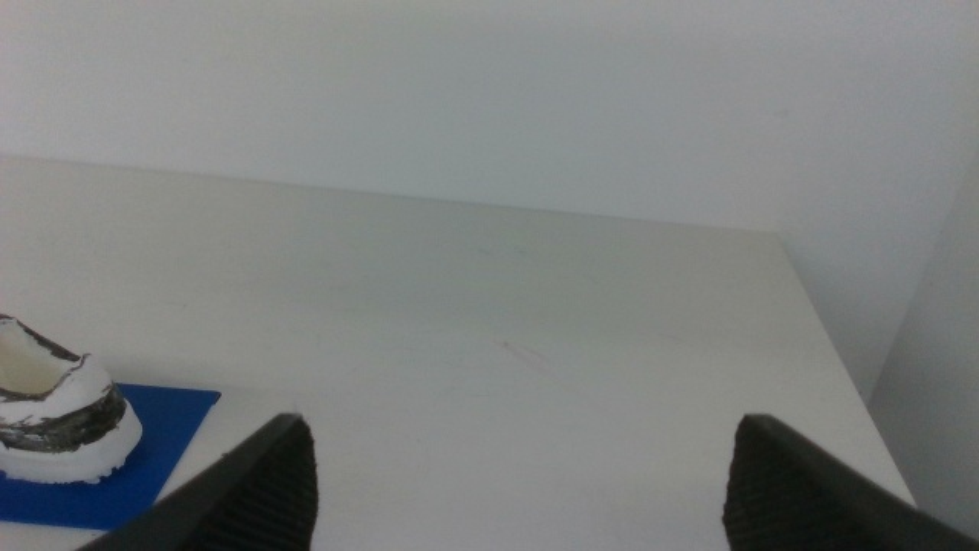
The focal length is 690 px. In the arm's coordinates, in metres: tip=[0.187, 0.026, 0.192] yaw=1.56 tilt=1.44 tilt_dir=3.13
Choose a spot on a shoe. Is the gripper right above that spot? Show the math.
Shoe: at (69, 423)
Spot straight below the gripper: below the image
Gap right in the image ~ -0.201 m
Gap up in the image ~ 0.168 m
Image right, in the arm's axes = (cos(yaw), sin(yaw)) = (cos(1.56), sin(1.56)) = (0.011, 1.000)
Image up, in the arm's axes = (-sin(yaw), cos(yaw)) = (-1.000, 0.011)
Move = gap right * image right + gap up * image up = -0.201 * (0.011, 1.000) + 0.168 * (-1.000, 0.011) = (-0.170, -0.199) m
New position = tip + move = (0.187, 0.026) + (-0.170, -0.199) = (0.017, -0.173) m
Distance to move = sqrt((-0.170)**2 + (-0.199)**2) = 0.262 m
Lined up (within 0.02 m)? 0.262 >= 0.02, so no
